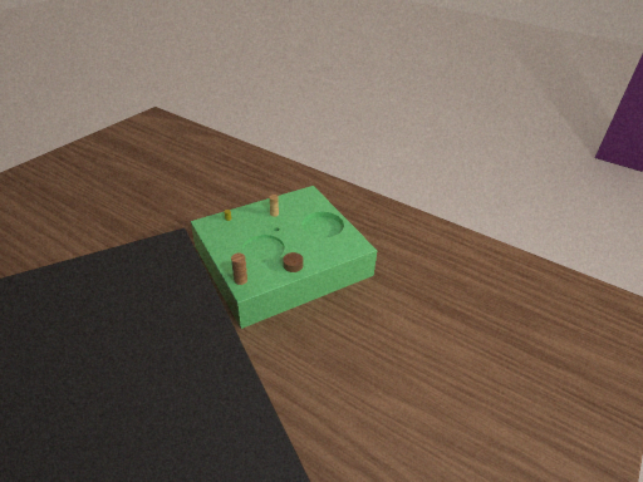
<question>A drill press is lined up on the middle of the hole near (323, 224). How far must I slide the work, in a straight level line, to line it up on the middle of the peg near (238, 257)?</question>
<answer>About 4.6 inches</answer>
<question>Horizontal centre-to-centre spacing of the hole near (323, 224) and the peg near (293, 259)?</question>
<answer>About 2.9 inches</answer>
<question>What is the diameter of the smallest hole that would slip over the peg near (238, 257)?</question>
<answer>About 0.5 inches</answer>
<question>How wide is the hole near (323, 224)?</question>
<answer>About 1.8 inches</answer>
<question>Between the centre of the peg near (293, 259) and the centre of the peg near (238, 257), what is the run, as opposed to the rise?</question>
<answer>About 2.1 inches</answer>
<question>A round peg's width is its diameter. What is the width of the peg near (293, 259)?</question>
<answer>About 0.8 inches</answer>
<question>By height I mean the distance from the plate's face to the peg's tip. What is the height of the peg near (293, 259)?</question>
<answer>About 0.3 inches</answer>
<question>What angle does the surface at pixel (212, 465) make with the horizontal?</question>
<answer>About 0 deg</answer>
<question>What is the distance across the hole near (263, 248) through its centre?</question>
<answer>About 1.7 inches</answer>
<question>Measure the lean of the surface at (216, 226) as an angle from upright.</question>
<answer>About 90 deg</answer>
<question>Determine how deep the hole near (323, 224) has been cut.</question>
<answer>About 0.3 inches</answer>
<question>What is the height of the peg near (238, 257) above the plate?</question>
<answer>About 1.1 inches</answer>
